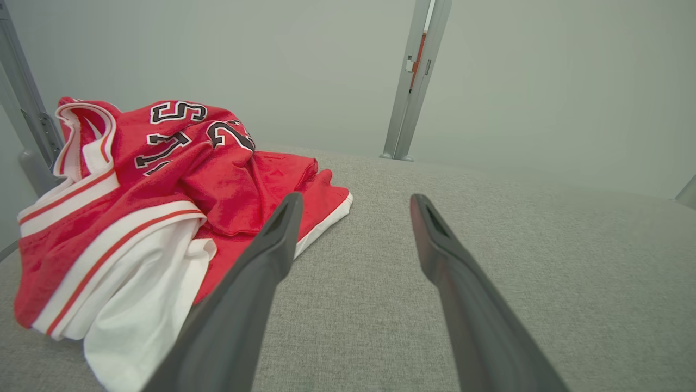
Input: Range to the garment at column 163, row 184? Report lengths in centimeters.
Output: ~20.6 centimeters
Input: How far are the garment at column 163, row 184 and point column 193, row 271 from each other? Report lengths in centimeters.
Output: ~7.2 centimeters
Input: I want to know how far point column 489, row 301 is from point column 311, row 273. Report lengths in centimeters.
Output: ~18.9 centimeters
